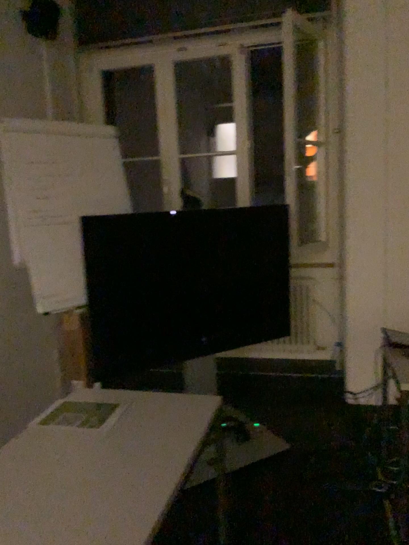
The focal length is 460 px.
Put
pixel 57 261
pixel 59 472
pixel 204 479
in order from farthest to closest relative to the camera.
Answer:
pixel 57 261 → pixel 204 479 → pixel 59 472

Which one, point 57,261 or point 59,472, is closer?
point 59,472

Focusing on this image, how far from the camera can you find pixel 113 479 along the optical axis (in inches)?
47.9

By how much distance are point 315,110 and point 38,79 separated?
199cm

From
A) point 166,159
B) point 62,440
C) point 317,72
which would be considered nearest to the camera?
point 62,440

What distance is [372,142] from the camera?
2859mm

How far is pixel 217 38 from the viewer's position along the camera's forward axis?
3.45m

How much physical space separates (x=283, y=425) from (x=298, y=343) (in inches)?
35.3

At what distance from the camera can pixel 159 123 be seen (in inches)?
146

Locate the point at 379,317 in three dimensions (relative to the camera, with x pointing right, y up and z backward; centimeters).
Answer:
(116, -33, -302)

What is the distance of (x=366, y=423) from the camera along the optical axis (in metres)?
2.83

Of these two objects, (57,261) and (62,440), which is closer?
(62,440)

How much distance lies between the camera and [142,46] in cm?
360

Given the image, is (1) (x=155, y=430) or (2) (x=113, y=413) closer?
(1) (x=155, y=430)

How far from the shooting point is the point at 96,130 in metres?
2.81

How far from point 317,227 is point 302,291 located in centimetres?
51

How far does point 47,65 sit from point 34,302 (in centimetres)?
166

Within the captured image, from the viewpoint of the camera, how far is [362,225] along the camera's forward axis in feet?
9.77

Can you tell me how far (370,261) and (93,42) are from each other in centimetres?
270

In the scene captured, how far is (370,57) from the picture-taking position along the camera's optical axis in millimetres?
2830

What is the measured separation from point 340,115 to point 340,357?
6.00 feet

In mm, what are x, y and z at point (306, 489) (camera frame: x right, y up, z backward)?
(506, -1095, -2242)

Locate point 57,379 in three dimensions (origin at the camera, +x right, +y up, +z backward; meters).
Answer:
(-1.04, -0.80, -3.24)
